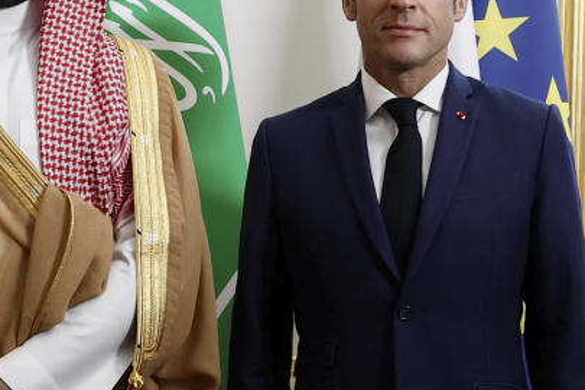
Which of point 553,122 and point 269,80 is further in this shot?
point 269,80

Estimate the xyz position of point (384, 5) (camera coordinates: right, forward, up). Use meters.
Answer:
(0.14, 1.55, 0.29)

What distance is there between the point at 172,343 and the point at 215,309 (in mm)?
268

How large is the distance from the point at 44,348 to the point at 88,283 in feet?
0.40

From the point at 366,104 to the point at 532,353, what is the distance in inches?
18.4

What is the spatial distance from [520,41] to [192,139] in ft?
2.40

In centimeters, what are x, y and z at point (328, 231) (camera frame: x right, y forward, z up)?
(5, 155, -6)

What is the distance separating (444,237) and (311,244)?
20cm

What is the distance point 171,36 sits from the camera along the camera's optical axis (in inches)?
82.1

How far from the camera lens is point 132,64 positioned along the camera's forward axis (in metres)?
1.76

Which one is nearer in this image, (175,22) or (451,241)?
(451,241)

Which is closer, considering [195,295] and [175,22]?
[195,295]

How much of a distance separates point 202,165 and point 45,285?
1.99 ft

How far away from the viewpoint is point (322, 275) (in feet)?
5.08

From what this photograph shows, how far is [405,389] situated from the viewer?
4.89 feet

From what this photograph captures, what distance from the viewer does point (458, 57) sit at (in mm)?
2050

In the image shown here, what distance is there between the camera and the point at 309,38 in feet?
7.76

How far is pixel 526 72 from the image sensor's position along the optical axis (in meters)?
2.18

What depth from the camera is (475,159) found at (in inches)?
61.1

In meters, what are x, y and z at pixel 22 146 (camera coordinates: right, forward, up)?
(-0.44, 1.63, 0.08)

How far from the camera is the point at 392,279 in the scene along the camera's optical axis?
1.51 metres
